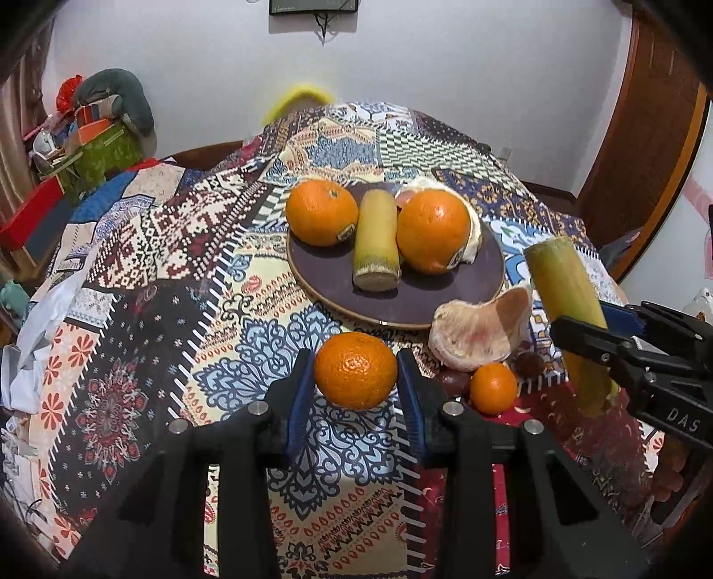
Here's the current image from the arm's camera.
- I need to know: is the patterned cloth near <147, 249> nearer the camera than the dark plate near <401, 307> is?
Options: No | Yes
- No
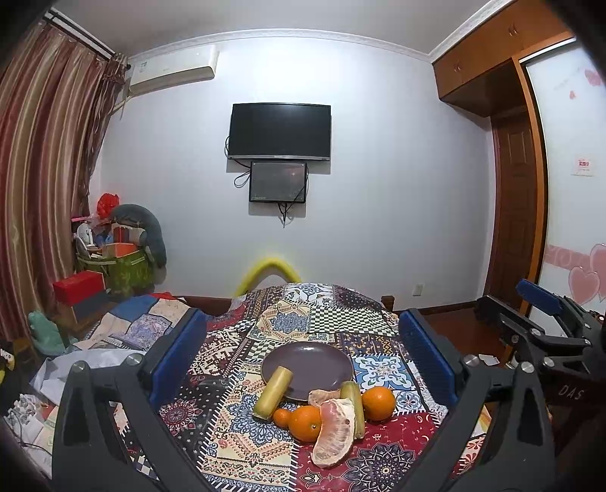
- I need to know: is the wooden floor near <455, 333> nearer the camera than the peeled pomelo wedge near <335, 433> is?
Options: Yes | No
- No
